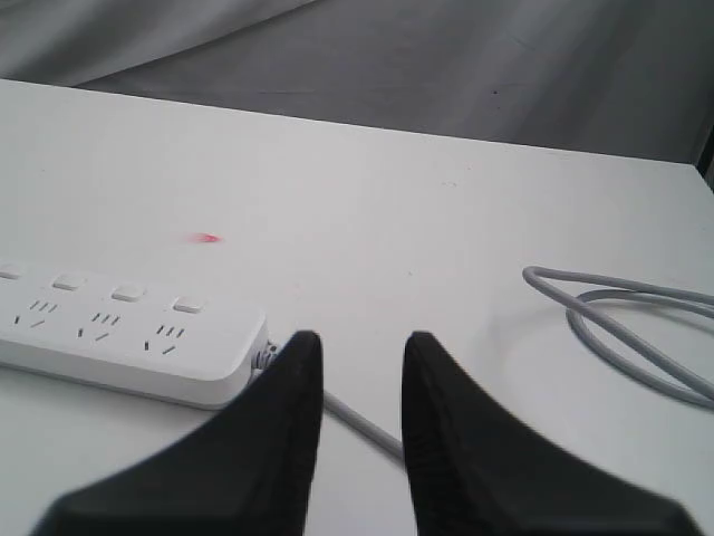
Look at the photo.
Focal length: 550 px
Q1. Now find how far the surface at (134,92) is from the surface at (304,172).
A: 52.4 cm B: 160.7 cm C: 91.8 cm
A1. C

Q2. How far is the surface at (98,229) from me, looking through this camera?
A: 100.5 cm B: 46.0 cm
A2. B

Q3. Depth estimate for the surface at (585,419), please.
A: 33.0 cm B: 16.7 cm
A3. A

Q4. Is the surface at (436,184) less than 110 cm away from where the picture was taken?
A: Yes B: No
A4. A

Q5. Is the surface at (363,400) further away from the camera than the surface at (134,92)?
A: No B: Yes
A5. A

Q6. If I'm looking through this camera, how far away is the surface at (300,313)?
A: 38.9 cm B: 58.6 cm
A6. A

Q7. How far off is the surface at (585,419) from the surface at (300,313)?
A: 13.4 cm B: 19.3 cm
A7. B

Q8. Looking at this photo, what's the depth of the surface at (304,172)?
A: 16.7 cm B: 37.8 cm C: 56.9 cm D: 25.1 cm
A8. C

